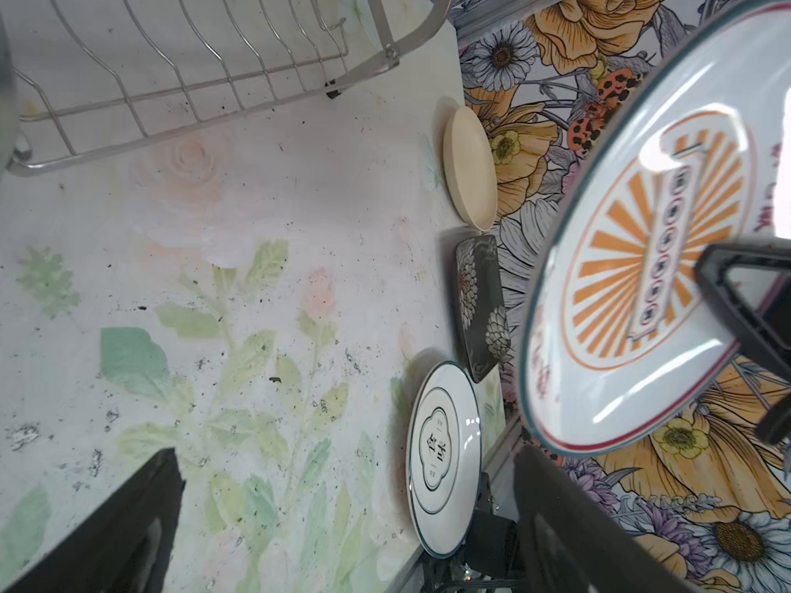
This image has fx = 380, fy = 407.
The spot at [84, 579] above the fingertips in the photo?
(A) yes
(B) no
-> B
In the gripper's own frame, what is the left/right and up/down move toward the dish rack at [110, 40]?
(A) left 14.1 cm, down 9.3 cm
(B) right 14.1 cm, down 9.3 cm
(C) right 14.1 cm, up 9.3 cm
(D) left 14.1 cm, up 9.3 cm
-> D
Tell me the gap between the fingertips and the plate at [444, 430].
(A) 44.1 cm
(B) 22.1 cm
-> A
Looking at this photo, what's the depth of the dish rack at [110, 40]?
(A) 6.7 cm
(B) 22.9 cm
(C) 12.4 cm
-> B
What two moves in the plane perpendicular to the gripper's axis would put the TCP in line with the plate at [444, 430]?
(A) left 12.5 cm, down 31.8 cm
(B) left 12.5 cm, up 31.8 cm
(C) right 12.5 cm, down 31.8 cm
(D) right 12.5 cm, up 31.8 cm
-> C
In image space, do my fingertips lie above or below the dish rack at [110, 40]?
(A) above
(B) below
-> B
